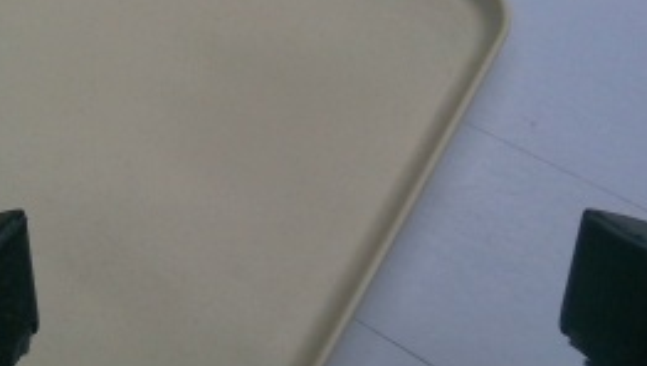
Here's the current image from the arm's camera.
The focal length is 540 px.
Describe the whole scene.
An empty beige tray with a raised rim and a rounded corner fills much of the view. It rests on a pale, bluish-white surface. Two dark gripper fingers show at the left and right edges.
What's the camera depth reading for the tray near 95,122?
204 mm
depth from camera for the surface at 149,144
203 mm
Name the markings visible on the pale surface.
Thin dark straight lines
How far does the camera sit from the surface at 20,43?
217 mm
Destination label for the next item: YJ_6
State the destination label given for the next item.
The destination label for the next item is YJ_6.
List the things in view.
Tray, pale surface, two dark gripper fingers
